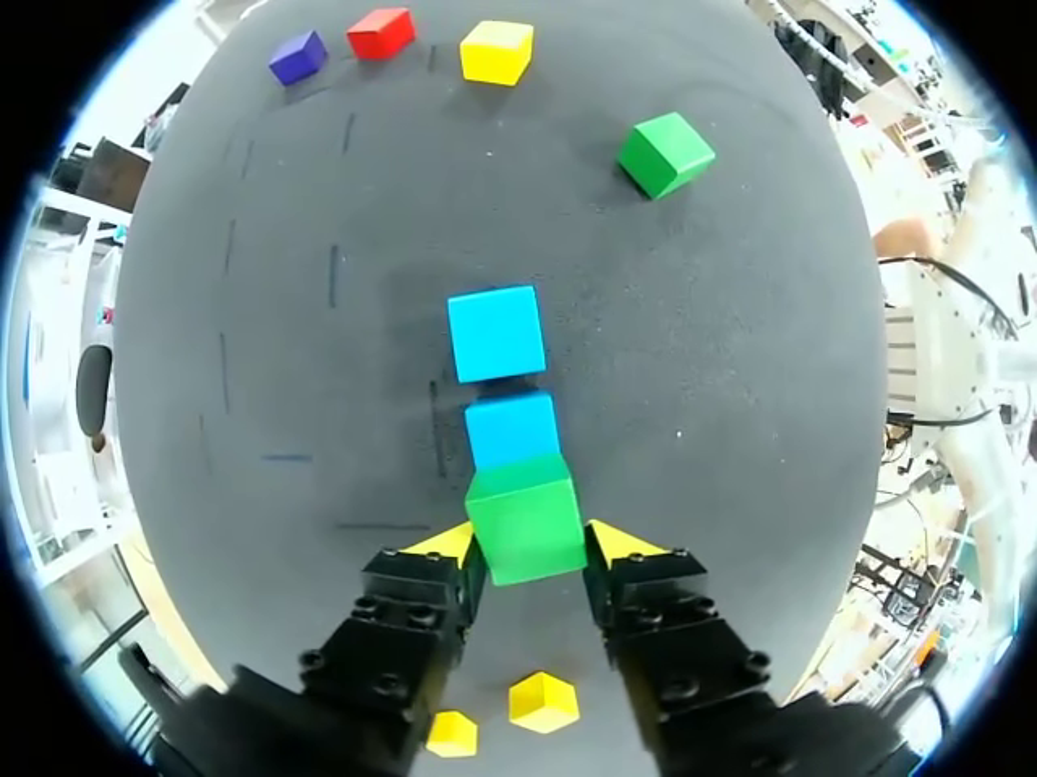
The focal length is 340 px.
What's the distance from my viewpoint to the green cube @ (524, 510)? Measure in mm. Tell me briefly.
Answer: 91mm, roughly.
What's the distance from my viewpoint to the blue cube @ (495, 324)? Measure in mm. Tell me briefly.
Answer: 113mm, roughly.
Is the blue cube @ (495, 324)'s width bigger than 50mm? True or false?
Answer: false
